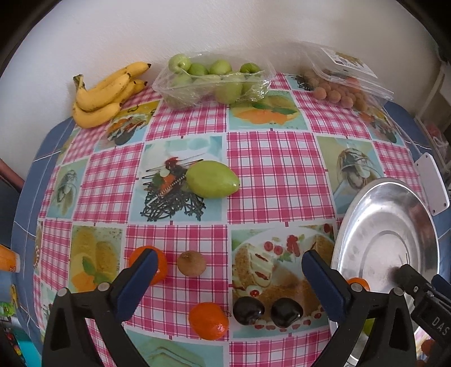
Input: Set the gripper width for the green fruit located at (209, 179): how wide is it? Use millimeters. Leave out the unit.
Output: 52
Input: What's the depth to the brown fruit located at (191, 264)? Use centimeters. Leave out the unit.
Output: 14.4
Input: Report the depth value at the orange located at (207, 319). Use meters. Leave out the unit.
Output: 0.117
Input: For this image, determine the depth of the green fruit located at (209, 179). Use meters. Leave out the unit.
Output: 0.165
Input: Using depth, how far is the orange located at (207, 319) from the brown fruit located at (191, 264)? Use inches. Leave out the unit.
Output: 2.0
